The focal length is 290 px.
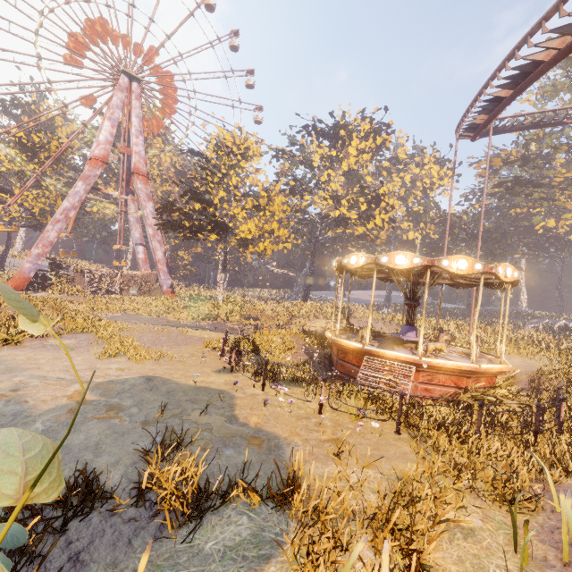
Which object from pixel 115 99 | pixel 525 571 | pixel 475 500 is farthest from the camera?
pixel 115 99

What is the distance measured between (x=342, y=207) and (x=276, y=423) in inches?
1576

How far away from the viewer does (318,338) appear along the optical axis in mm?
17250

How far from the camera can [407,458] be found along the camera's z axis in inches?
238

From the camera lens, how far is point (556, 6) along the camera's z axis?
8602 millimetres

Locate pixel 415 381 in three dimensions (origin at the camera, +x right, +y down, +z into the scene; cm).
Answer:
(474, 350, 1051)

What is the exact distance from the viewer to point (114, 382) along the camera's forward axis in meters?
8.22

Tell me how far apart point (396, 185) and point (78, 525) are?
69.7m

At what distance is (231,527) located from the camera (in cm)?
377

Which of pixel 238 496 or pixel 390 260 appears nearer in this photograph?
pixel 238 496

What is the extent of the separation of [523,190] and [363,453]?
47.0m

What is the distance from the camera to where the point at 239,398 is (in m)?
8.21

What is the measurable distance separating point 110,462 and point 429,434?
7.10 meters

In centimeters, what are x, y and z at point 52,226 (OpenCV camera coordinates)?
(-2372, -603, 2903)

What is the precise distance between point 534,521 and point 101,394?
30.7 ft

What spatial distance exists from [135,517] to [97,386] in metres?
5.16

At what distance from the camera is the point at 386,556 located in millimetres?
2746

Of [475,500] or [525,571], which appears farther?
[475,500]

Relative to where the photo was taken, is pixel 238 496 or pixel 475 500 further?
pixel 475 500

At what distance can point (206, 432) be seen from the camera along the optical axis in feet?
20.2

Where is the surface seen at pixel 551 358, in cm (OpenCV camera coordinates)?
(1459, 400, 1570)

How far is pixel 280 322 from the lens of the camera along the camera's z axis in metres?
32.4

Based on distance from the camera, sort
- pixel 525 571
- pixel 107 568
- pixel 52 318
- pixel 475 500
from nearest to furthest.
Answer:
pixel 107 568 → pixel 525 571 → pixel 475 500 → pixel 52 318
